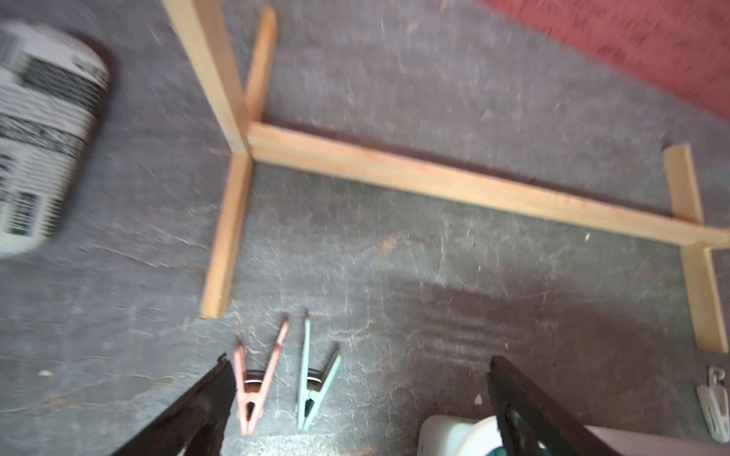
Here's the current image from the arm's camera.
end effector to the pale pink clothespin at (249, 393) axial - 0.059 meters
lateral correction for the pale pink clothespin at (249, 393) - left
